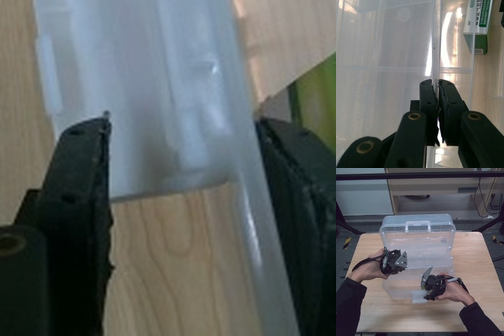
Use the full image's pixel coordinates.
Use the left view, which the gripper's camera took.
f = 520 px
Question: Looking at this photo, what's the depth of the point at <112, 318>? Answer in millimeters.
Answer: 178 millimeters

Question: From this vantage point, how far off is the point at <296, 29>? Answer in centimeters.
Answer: 18.5 centimeters

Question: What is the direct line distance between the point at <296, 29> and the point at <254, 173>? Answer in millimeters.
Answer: 121 millimeters

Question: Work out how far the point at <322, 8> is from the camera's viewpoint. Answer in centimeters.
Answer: 18.5 centimeters

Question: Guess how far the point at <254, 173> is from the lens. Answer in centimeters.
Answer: 8.0 centimeters

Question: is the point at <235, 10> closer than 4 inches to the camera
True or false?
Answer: False

